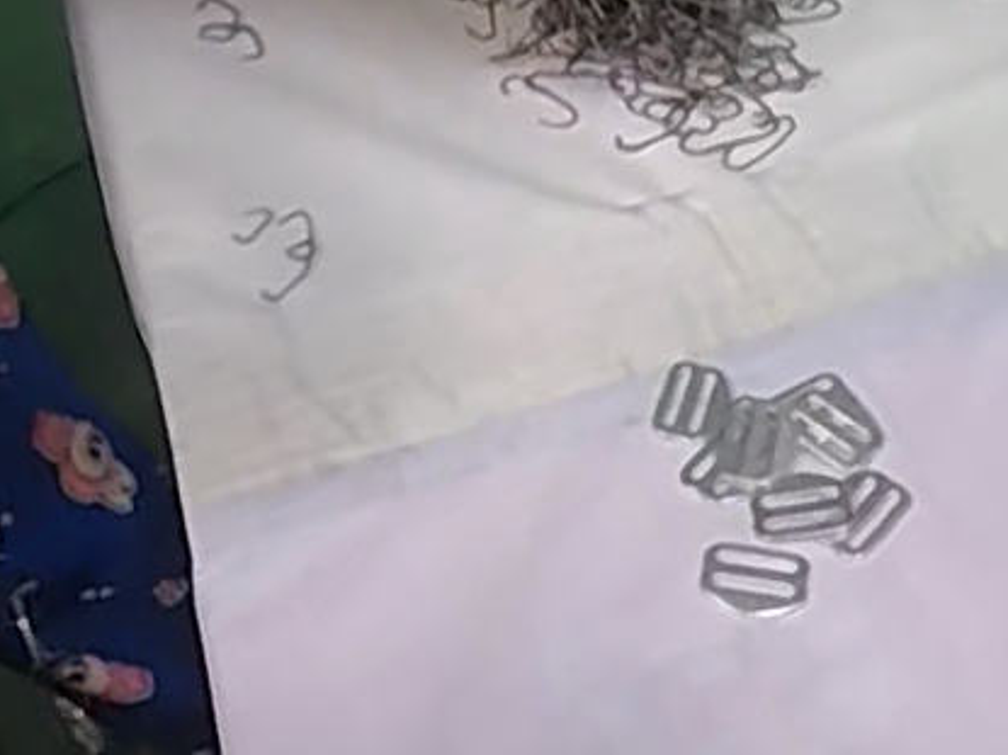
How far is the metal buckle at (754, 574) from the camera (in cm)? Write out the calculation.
Endpoints: (700, 570), (808, 589)
Actual span ≈ 3.4 cm
Apparent span = √((808 - 700)² + (589 - 570)²) = 110 px
Focal length ≈ 1500 px
Depth = focal length × actual span / apparent span = 1500 × 3.4 / 110 = 46.4 cm
